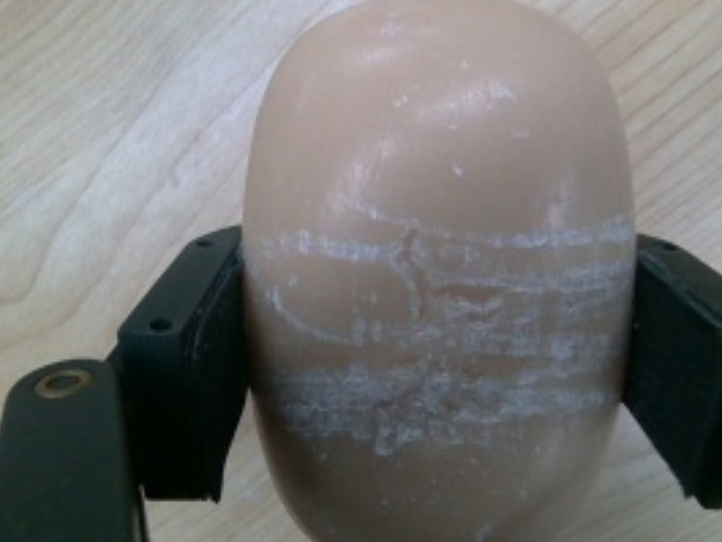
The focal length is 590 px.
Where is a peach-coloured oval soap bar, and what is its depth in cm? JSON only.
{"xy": [437, 200], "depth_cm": 6.5}
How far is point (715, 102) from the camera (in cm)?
12.5
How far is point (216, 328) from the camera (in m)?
0.072
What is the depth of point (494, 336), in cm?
6.8
